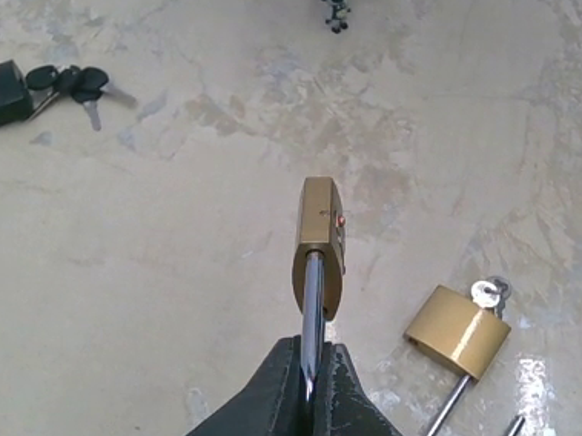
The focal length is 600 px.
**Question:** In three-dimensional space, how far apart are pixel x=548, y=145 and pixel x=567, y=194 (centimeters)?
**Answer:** 5.2 cm

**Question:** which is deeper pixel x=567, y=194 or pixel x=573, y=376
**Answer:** pixel x=567, y=194

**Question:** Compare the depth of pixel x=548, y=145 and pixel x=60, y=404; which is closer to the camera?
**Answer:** pixel x=60, y=404

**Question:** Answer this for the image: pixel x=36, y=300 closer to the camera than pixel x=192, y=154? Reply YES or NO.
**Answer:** YES

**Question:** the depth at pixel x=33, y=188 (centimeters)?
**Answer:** 49.2 cm

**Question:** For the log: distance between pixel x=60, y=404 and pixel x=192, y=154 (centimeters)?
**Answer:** 21.7 cm

